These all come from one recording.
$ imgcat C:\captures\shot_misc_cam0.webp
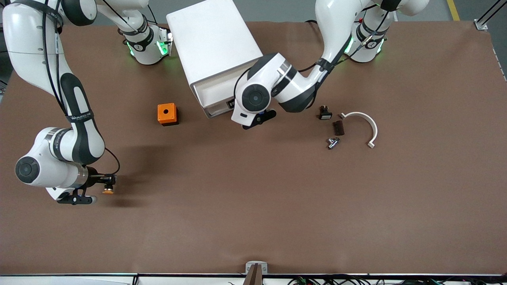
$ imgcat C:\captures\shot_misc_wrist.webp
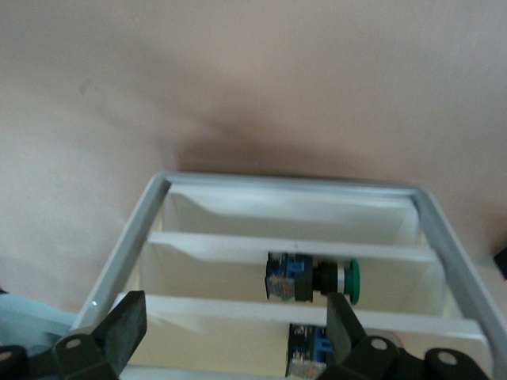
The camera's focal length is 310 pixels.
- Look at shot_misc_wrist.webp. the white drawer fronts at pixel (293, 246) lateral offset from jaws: 0.042 metres right
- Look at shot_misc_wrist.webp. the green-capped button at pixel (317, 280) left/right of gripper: right
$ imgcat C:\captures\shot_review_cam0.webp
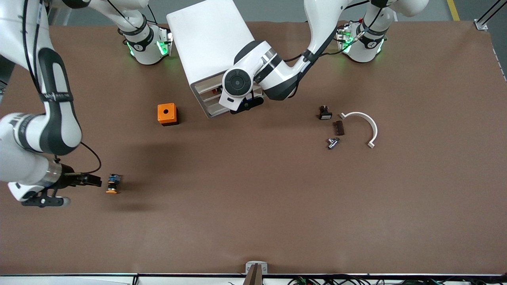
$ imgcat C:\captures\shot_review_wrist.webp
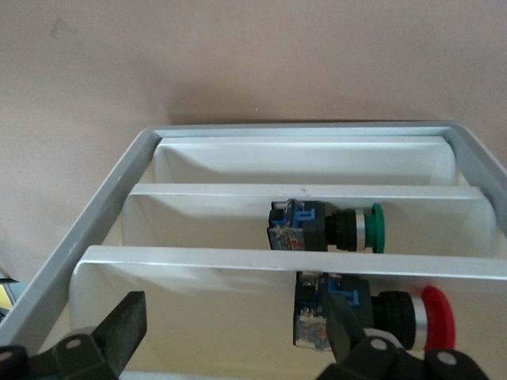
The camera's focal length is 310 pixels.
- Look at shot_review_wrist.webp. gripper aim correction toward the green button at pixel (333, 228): 0.063 metres right / 0.034 metres up
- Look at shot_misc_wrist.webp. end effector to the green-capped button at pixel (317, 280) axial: 0.090 metres
